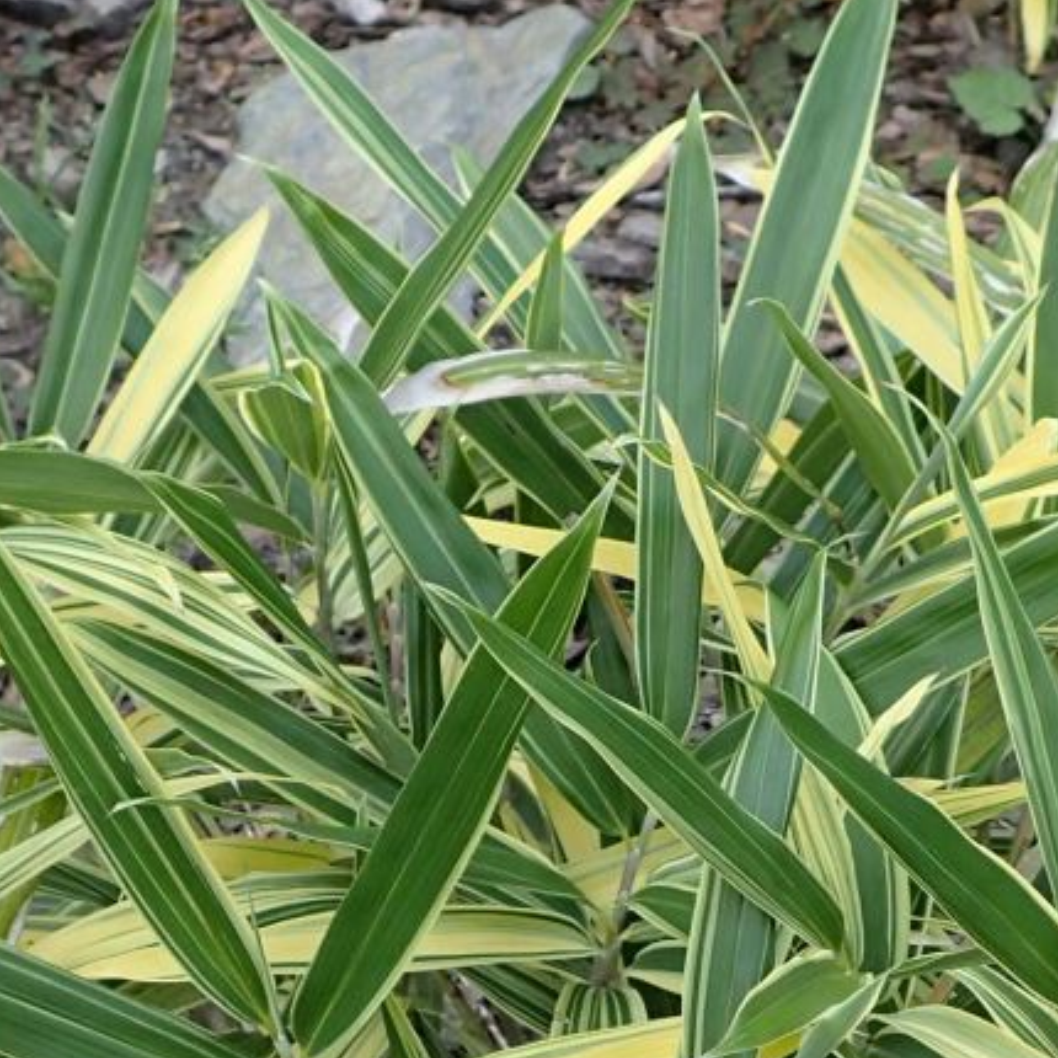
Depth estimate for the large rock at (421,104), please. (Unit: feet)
5.1 feet.
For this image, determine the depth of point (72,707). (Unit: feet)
3.0 feet.
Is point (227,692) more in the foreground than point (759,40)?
Yep.
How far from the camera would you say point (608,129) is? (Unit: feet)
5.1 feet.
